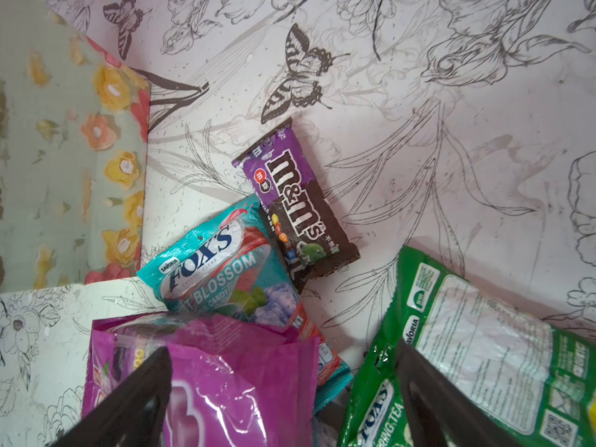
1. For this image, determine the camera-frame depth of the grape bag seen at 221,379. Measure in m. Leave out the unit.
0.120
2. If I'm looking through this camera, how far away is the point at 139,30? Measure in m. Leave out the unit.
0.299
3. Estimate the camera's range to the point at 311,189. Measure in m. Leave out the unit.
0.205
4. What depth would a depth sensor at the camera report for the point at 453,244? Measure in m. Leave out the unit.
0.186
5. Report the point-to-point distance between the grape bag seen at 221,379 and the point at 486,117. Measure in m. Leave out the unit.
0.229
